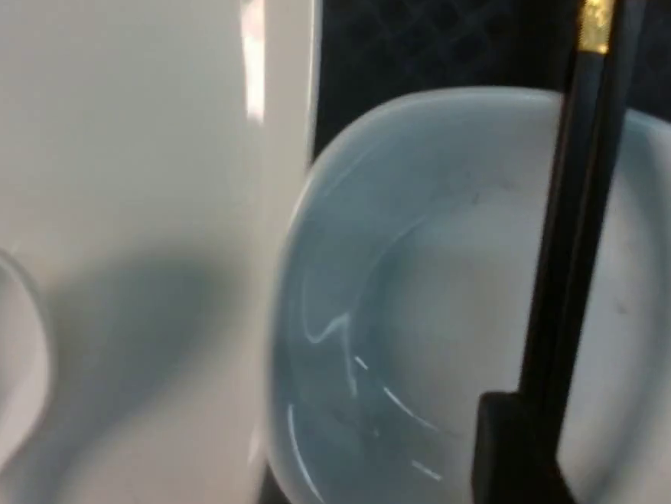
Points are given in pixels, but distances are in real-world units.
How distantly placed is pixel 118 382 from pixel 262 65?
0.108 metres

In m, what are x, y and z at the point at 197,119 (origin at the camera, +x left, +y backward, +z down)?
(0.041, -0.207, -0.039)

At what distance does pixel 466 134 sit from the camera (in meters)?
0.193

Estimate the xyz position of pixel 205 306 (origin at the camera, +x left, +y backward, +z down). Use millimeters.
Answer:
(40, -215, 17)

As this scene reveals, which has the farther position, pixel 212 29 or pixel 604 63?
pixel 212 29

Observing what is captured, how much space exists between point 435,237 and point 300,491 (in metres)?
0.083

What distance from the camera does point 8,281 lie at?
0.217 metres

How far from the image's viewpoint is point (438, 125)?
0.612 feet

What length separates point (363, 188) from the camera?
20.2 centimetres

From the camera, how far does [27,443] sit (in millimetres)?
225

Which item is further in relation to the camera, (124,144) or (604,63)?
(124,144)

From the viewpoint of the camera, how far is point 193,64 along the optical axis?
205mm

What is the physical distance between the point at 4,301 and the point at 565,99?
0.174 m

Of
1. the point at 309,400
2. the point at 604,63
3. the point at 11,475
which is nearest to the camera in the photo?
the point at 604,63

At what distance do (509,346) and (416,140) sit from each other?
7.0cm

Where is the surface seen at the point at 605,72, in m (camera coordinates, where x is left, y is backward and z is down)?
(-0.066, -0.170, -0.044)

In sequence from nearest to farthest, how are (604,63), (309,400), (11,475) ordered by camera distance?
(604,63), (309,400), (11,475)

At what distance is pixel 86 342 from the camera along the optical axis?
219mm

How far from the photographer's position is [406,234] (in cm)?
21.0

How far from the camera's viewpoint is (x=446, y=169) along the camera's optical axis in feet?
0.673

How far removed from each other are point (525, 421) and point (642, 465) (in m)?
0.124

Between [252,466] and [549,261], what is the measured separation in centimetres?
11.3
